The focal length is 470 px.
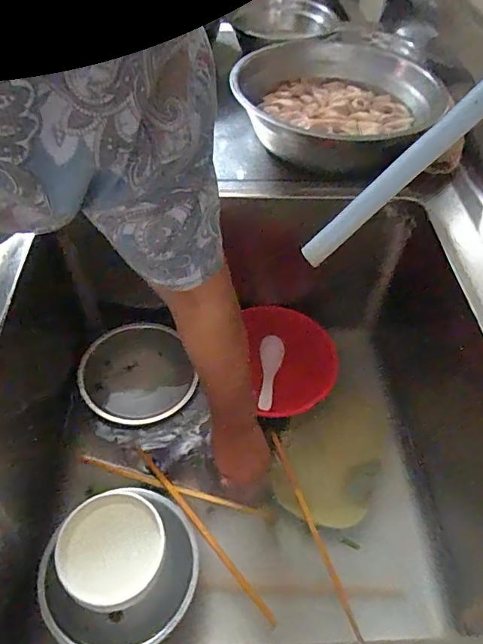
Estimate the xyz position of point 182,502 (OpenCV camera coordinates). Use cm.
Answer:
(-7.2, 21.9, 56.8)

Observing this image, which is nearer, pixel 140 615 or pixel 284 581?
pixel 140 615

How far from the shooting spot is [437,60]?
2.455ft

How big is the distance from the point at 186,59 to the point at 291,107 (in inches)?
17.91

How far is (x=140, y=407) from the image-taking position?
2.127 feet

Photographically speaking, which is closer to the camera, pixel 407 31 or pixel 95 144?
pixel 95 144

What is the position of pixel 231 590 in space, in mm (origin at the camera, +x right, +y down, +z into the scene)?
(-12, 310, 539)

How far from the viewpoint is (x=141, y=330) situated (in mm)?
700

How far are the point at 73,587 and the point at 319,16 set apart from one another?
95.2 centimetres

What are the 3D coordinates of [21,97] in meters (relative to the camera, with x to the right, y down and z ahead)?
(-0.099, -0.101, 0.210)

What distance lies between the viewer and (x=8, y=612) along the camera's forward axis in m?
0.48

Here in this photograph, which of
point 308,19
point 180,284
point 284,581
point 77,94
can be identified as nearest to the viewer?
point 77,94

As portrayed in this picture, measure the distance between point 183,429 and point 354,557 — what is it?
10.62 inches

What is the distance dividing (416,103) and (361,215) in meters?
0.38

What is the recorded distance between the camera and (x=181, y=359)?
0.68 meters

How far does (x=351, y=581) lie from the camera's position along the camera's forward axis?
22.48 inches

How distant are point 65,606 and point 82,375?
11.30 inches

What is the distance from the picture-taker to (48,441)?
0.61 meters

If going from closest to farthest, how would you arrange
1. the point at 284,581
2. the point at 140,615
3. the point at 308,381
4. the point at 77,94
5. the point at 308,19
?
the point at 77,94, the point at 140,615, the point at 284,581, the point at 308,381, the point at 308,19

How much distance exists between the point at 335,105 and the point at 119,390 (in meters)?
0.51

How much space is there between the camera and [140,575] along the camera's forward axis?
0.49 m

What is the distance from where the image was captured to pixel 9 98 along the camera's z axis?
207 mm

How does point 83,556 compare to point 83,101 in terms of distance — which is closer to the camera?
point 83,101
